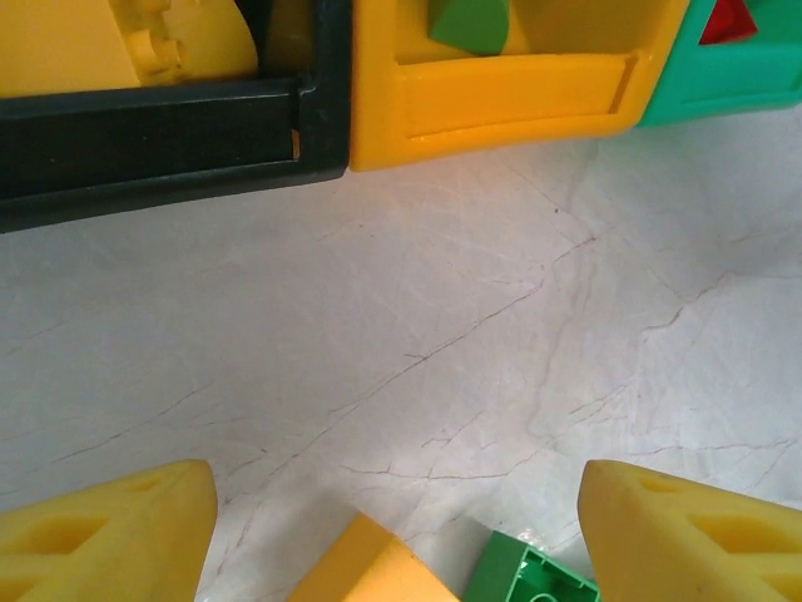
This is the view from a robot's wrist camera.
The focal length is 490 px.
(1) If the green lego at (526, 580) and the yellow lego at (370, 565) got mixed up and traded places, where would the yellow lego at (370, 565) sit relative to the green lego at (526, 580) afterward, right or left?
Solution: right
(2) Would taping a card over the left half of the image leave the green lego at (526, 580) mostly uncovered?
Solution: yes
